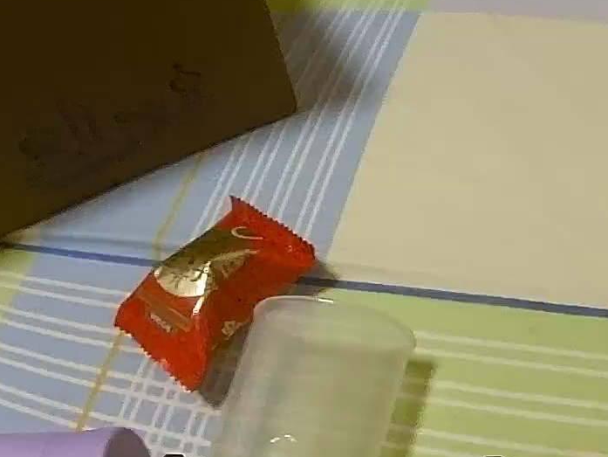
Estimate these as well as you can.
If I stand where the camera is, which way do I move my hand to go from the red candy wrapper at (200, 296) to the translucent plastic cup at (306, 415), right or left?

right

If the red candy wrapper at (200, 296) were slid sideways to the farther side edge of the photo, which edge would it reach, right or left?

right

Rotating the picture 90 degrees counterclockwise, which would sit farther right, the translucent plastic cup at (306, 415) or the red candy wrapper at (200, 296)?

the translucent plastic cup

